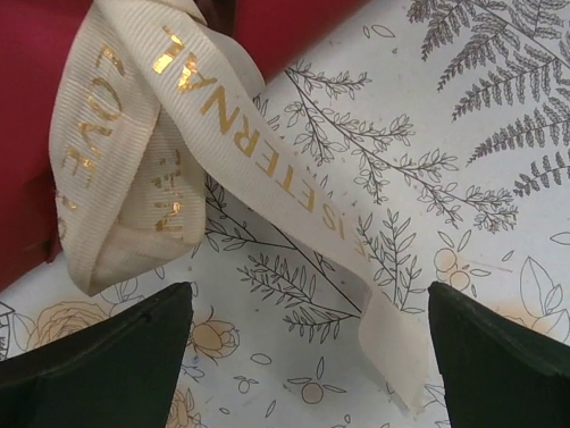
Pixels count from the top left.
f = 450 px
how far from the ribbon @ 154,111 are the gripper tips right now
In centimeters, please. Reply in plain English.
7.3 cm in a straight line.
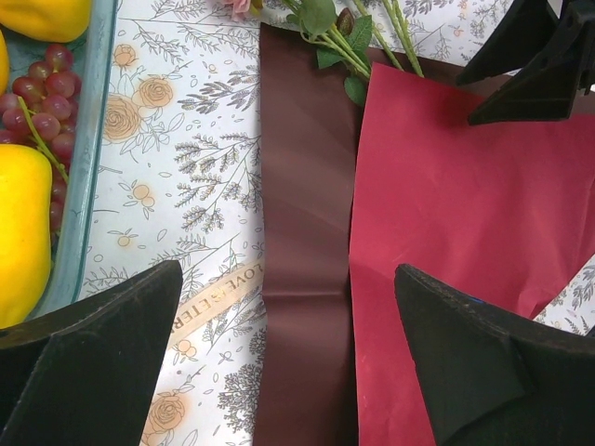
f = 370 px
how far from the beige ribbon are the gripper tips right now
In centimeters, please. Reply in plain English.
17.1 cm in a straight line.
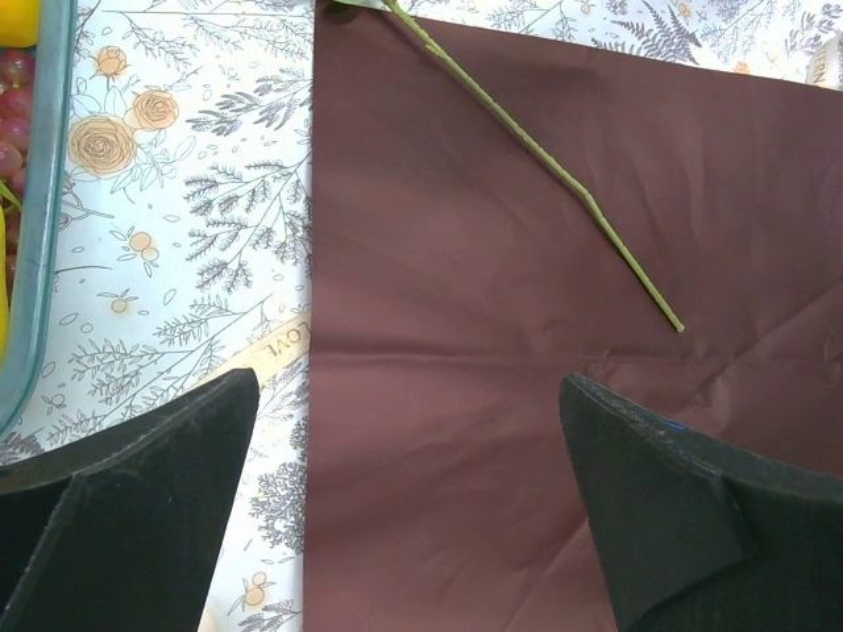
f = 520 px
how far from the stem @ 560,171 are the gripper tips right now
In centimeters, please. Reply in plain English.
31.8 cm in a straight line.
